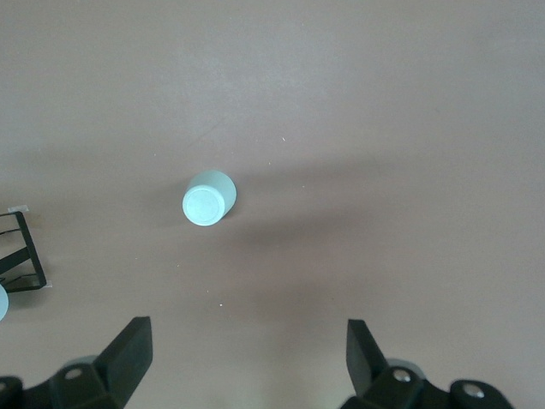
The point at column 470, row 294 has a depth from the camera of 571 mm.
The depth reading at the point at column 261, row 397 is 617 mm.
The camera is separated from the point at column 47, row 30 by 462 mm.
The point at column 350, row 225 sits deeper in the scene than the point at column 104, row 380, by 425 mm.
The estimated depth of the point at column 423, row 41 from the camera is 473 mm.
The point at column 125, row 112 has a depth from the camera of 491 mm.
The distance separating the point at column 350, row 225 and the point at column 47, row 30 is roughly 526 mm.
